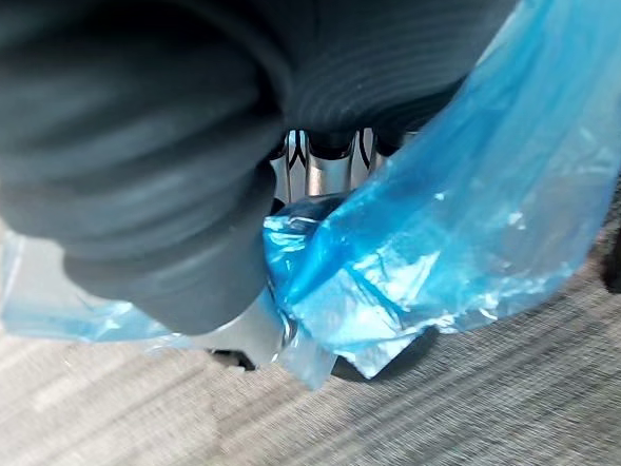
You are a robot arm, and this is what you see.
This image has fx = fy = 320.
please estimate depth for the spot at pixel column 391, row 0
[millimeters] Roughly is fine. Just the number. 42
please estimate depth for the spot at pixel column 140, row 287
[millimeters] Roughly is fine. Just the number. 72
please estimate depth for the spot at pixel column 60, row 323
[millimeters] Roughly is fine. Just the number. 124
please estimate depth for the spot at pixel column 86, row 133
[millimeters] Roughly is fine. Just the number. 44
